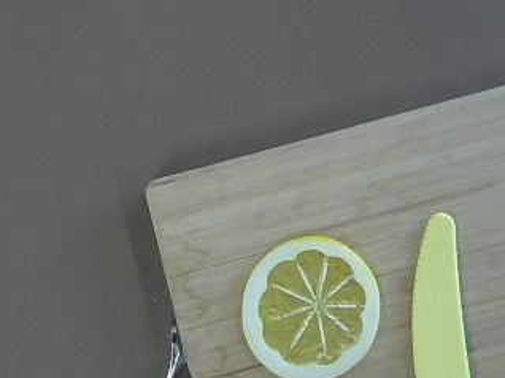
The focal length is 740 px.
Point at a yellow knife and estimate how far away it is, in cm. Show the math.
Location: (439, 350)
Edge pixels: (412, 340), (465, 334)
Apparent size = √((465 − 412)² + (340 − 334)²) = 53 px
Physical size ≈ 2.2 cm
Distance = focal length × physical size ÷ apparent size = 740 × 2.2 ÷ 53 = 30.7 cm
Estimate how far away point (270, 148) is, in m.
0.323
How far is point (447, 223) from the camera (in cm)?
31.5
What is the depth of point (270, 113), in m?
0.332
